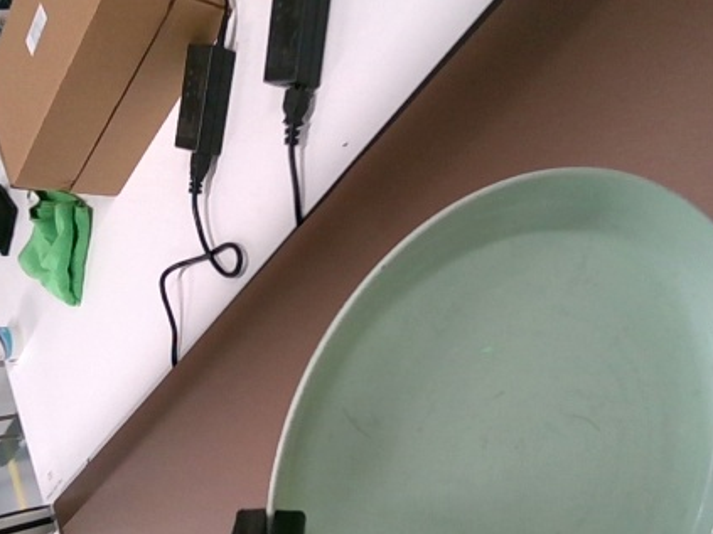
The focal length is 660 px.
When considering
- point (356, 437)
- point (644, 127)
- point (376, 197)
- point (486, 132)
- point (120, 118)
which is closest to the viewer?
point (356, 437)

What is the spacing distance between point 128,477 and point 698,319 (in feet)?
2.428

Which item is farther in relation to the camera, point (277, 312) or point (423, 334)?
point (277, 312)

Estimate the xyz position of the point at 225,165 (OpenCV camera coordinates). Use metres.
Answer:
(-0.136, -0.103, 0.670)

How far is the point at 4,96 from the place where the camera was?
72.5 cm

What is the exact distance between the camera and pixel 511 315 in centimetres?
17.5

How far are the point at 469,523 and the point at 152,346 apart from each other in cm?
64.7

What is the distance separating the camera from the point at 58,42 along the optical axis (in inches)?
24.96

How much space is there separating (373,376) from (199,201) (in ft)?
1.865

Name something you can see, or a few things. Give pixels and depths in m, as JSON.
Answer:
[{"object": "green plate", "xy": [557, 430], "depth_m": 0.181}]

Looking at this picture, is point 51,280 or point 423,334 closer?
point 423,334

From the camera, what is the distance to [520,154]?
44.6cm

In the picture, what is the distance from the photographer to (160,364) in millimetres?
749

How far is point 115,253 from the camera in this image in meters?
0.813

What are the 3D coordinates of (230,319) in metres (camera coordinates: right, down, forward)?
(-0.128, 0.053, 0.649)

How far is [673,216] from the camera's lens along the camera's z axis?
179 millimetres

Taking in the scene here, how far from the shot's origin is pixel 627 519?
0.189 meters

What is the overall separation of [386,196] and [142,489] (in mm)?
491
